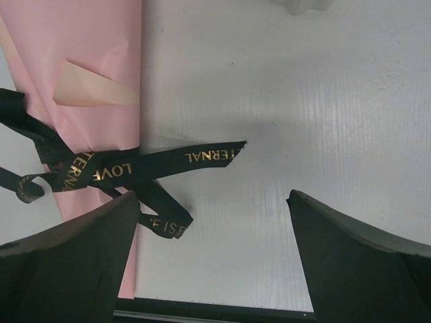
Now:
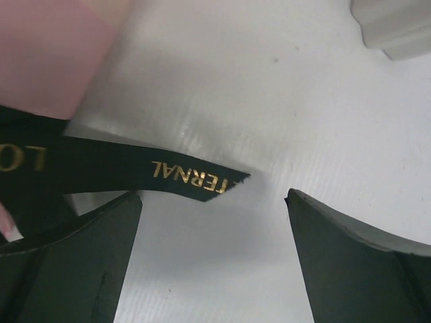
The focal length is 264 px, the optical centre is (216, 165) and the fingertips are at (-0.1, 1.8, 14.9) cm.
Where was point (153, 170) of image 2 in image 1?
[188, 159]
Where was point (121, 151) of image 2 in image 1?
[167, 154]
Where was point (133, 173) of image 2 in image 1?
[179, 163]
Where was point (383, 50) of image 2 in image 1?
[310, 8]
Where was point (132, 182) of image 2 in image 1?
[180, 168]
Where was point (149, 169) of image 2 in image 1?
[186, 159]
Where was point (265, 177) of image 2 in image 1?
[258, 138]
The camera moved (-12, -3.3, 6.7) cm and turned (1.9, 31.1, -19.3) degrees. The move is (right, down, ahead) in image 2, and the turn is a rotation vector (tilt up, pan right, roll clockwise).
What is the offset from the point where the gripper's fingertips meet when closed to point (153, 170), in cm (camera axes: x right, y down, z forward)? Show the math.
Match in image 1: (188, 159)
Lens distortion: small
Without the rotation = (188, 159) rotated by (-1.9, -31.1, 19.3) degrees = (23, 128)
Shift in x = 23 - 153 = -130 px
Pixels from centre = 23 - 216 = -193 px
Depth = (focal length * move right - pixels from centre * move ahead) / shift = (264 * (-12) - (-193) * 6.7) / (-130) = (-3168 - (-1293.1)) / (-130) = -1874.9 / (-130) = 14.4 cm
Right of the camera = (x - centre x) * depth / focal length = (153 - 216) * 14.4 / 264 = -3.4 cm
Down from the camera = (y - centre y) * depth / focal length = (170 - 165) * 14.4 / 264 = 0.3 cm
From the fingertips = (right, down, depth) - fingertips = (-3.4, 0.3, 14.4) - (-0.1, 1.8, 14.9) = (-3.3, -1.5, -0.5) cm
Between the fingers? maybe
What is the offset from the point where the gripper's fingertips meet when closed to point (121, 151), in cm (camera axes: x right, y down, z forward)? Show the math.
Match in image 1: (167, 154)
Lens distortion: small
Without the rotation = (167, 154) rotated by (-1.9, -31.1, 19.3) degrees = (-7, 111)
Shift in x = -7 - 121 = -128 px
Pixels from centre = -7 - 216 = -223 px
Depth = (focal length * move right - pixels from centre * move ahead) / shift = (264 * (-12) - (-223) * 6.7) / (-128) = (-3168 - (-1494.1)) / (-128) = -1673.9 / (-128) = 13.1 cm
Right of the camera = (x - centre x) * depth / focal length = (121 - 216) * 13.1 / 264 = -4.7 cm
Down from the camera = (y - centre y) * depth / focal length = (151 - 165) * 13.1 / 264 = -0.7 cm
From the fingertips = (right, down, depth) - fingertips = (-4.7, -0.7, 13.1) - (-0.1, 1.8, 14.9) = (-4.6, -2.5, -1.8) cm
Between the fingers? no
